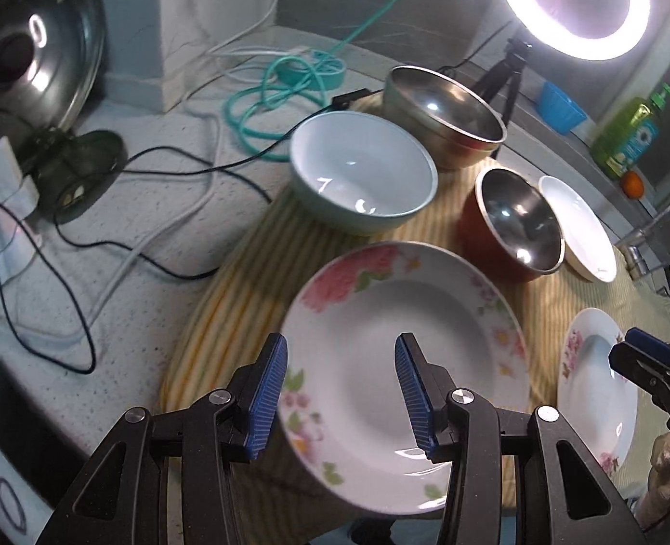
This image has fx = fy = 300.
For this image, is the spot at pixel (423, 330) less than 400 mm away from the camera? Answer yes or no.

Yes

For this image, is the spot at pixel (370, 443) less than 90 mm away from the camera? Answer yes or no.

No

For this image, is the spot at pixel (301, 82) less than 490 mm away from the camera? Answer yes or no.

Yes

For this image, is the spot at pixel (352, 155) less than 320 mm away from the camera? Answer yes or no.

Yes

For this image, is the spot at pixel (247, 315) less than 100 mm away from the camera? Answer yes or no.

No

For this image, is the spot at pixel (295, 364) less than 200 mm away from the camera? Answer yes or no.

Yes

